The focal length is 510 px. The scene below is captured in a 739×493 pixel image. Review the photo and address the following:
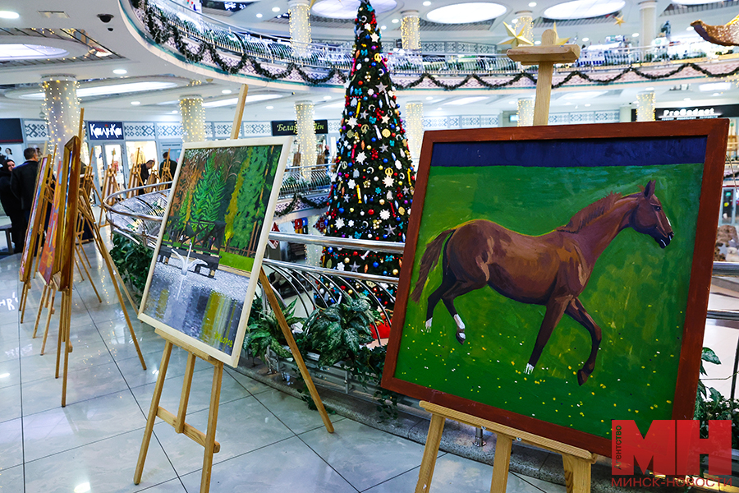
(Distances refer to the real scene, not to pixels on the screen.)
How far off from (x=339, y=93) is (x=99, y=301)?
13193 millimetres

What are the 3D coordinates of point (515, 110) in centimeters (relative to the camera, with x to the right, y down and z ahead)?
(837, -780, 2931)

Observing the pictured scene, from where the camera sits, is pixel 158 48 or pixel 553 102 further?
pixel 553 102

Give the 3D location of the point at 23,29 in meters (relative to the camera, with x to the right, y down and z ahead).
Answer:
(-4.67, -2.93, 6.89)

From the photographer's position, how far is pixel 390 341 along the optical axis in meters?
1.67

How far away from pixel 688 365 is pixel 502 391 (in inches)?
18.6

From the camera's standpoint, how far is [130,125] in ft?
61.4

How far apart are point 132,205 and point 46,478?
237 inches

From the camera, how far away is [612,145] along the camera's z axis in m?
1.35

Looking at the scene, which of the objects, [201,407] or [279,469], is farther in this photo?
[201,407]

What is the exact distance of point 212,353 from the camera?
1.94m

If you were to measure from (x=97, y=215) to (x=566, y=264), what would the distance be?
16405mm

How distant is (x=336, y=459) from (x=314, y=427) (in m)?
0.33

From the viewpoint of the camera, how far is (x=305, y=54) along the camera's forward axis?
15398 mm

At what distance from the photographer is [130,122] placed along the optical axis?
18688 mm

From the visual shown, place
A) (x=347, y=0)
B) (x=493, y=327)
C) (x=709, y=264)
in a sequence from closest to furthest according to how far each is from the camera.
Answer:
(x=709, y=264) < (x=493, y=327) < (x=347, y=0)

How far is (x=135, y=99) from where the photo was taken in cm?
1530

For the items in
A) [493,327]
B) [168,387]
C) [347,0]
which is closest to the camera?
[493,327]

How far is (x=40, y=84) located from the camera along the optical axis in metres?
11.1

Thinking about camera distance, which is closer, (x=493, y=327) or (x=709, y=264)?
(x=709, y=264)

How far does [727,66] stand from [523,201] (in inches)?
868

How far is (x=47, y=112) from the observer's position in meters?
10.2

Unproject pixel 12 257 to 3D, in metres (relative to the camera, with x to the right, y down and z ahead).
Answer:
(-5.89, 0.18, 8.42)
